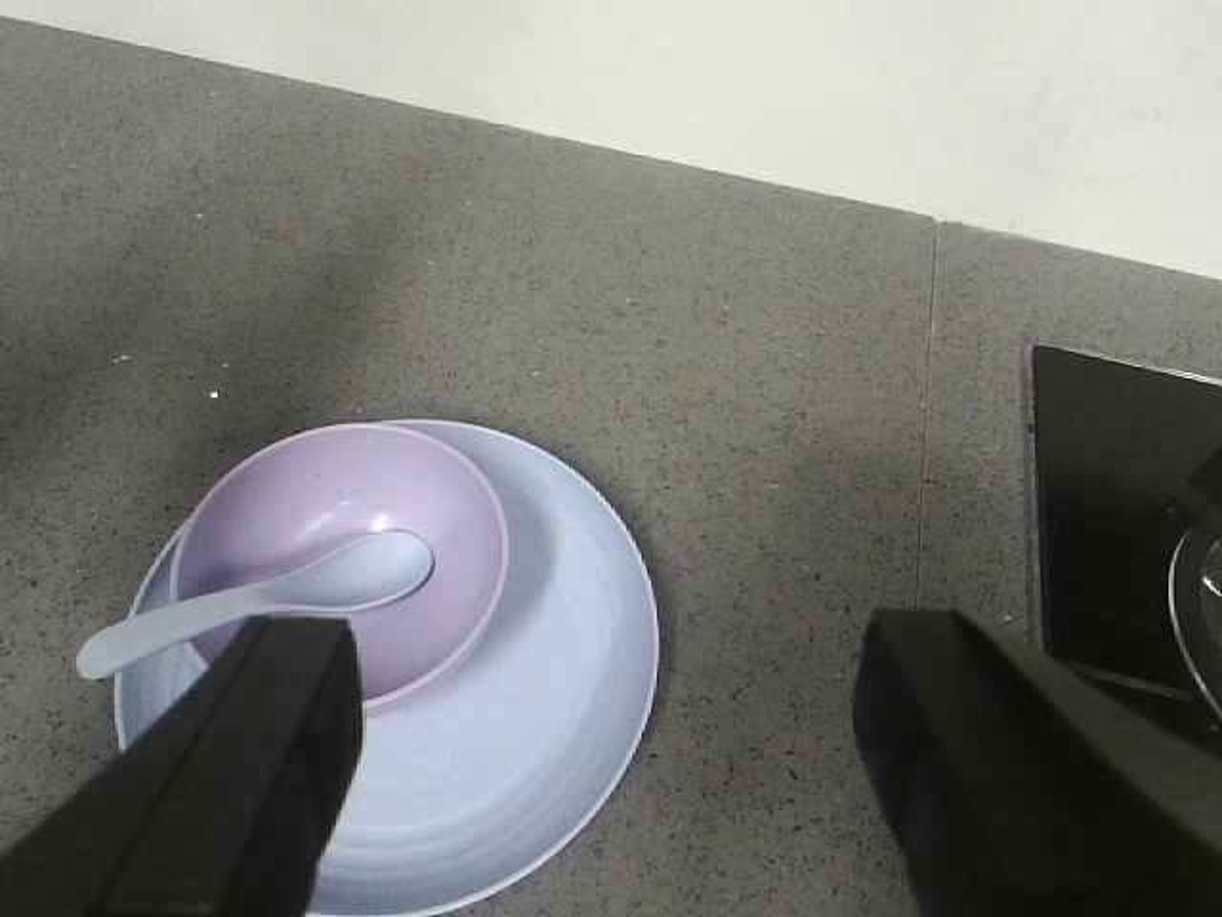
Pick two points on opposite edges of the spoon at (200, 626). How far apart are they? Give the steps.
Physical size ≈ 14.9 cm
Edge pixels: (77, 668), (430, 550)
Size in the image = sqrt((430 - 77)^2 + (668 - 550)^2) = 372 px
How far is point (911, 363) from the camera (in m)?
0.556
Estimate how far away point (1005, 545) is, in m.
0.486
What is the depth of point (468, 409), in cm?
50.8
